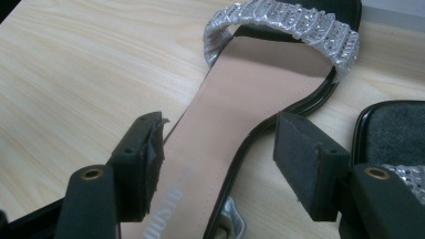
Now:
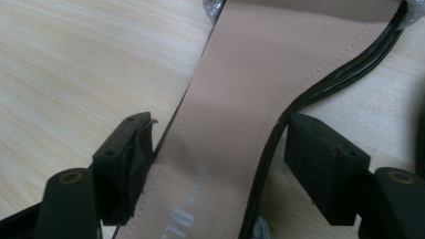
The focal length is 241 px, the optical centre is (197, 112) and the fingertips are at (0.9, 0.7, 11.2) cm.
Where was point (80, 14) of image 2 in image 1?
[108, 53]
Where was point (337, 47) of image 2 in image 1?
[293, 90]
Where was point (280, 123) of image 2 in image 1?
[250, 136]
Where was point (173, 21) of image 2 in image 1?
[181, 65]
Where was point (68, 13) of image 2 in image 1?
[98, 51]
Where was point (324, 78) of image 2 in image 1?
[283, 109]
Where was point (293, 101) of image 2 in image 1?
[261, 122]
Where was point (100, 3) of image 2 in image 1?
[126, 47]
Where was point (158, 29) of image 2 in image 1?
[169, 69]
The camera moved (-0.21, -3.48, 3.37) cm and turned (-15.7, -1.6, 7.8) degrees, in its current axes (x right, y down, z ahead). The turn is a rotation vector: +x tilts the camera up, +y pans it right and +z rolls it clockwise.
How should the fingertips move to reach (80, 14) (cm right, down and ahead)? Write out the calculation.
In image 1: (108, 53)
Lens distortion: small
With the camera's turn undone = (108, 53) rotated by (15.7, 1.6, -7.8) degrees = (94, -9)
Shift in y = -9 - 14 = -23 px
Pixels from centre = -9 - 112 = -121 px
Depth = (focal length * move down - pixels from centre * move ahead) / shift = (241 * (-3.48) - (-121) * 3.37) / (-23) = (-838.68 - (-407.77)) / (-23) = -430.91 / (-23) = 18.7 cm
Right of the camera ~ -9.2 cm
Down from the camera ~ -7.7 cm
Offset = (right, down, depth) - fingertips = (-9.2, -7.7, 18.7) - (0.9, 0.7, 11.2) = (-10.1, -8.4, 7.5) cm
Between the fingers? no
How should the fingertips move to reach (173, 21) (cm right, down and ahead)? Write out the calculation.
In image 1: (181, 65)
Lens distortion: small
With the camera's turn undone = (181, 65) rotated by (15.7, 1.6, -7.8) degrees = (175, -6)
Shift in y = -6 - 21 = -27 px
Pixels from centre = -6 - 112 = -118 px
Depth = (focal length * move down - pixels from centre * move ahead) / shift = (241 * (-3.48) - (-118) * 3.37) / (-27) = (-838.68 - (-397.66)) / (-27) = -441.02 / (-27) = 16.3 cm
Right of the camera = (x - centre x) * depth / focal length = (173 - 197) * 16.3 / 241 = -1.6 cm
Down from the camera = (y - centre y) * depth / focal length = (21 - 112) * 16.3 / 241 = -6.2 cm
Offset = (right, down, depth) - fingertips = (-1.6, -6.2, 16.3) - (0.9, 0.7, 11.2) = (-2.5, -6.9, 5.1) cm
Between the fingers? no
